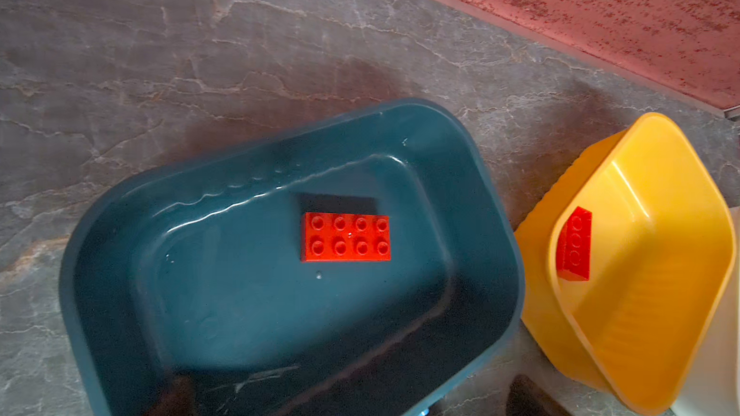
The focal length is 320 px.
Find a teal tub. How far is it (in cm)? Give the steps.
Position in the image: (106, 251)
Opposite edges: (81, 377), (517, 249)
Span in the image = sqrt((517 - 81)**2 + (377 - 249)**2) = 454 px
Real span ~ 24.6 cm
Distance from the camera = focal length * real span / span in the image = 320 * 24.6 / 454 = 17.3 cm
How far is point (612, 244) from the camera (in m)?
0.346
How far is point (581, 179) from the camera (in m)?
0.278
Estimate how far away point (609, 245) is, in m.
0.344
